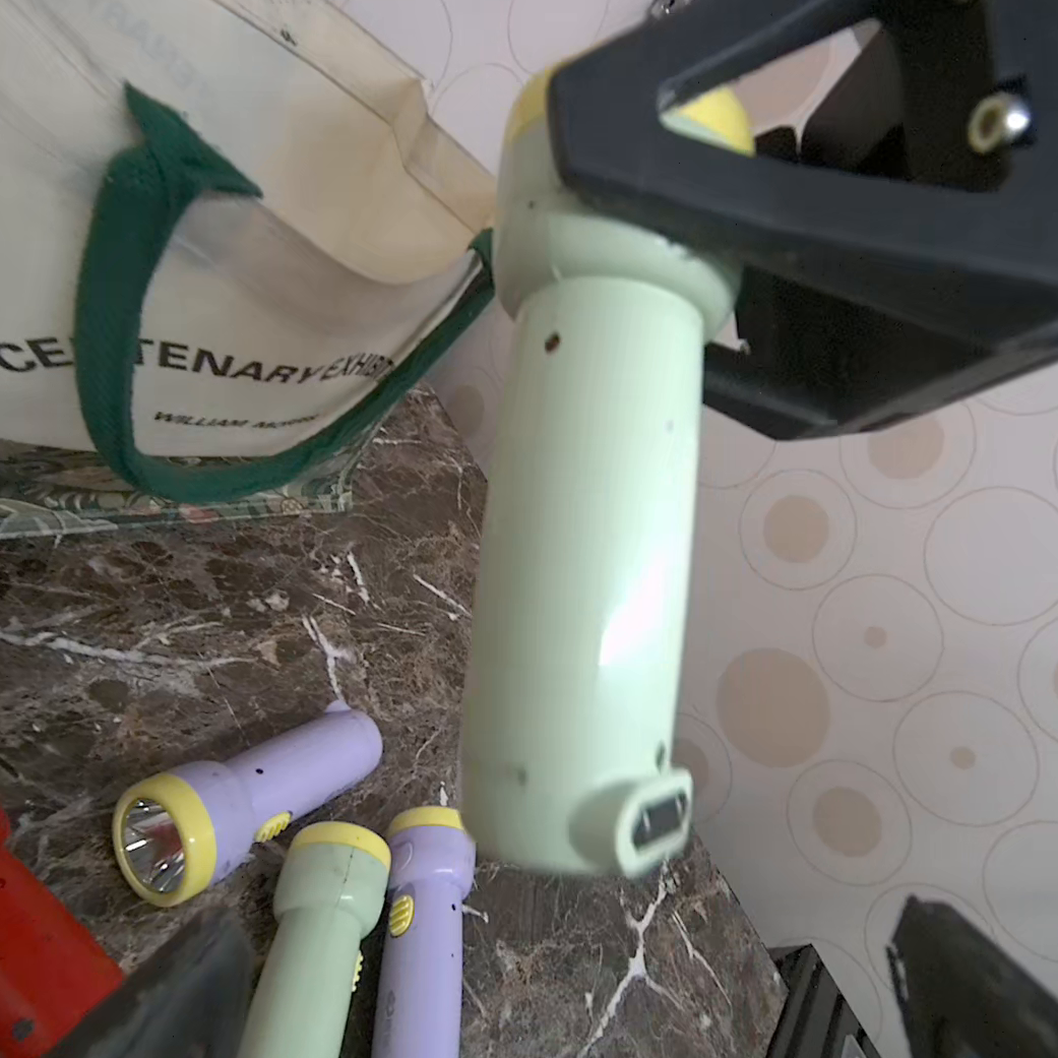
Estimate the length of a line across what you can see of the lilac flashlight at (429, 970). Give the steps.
True size ≈ 3.4 cm
Endpoints: (382, 969), (461, 972)
Apparent size = √((461 - 382)² + (972 - 969)²) = 79 px
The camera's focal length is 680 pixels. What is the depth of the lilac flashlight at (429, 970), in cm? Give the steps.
Depth = focal length × true size / apparent size = 680 × 3.4 / 79 = 29.3 cm
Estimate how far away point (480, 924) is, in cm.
37.6
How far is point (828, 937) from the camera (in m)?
0.621
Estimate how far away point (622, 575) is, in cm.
10.1
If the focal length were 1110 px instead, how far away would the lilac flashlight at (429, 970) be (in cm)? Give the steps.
Depth = focal length × true size / apparent size = 1110 × 3.4 / 79 = 47.8 cm
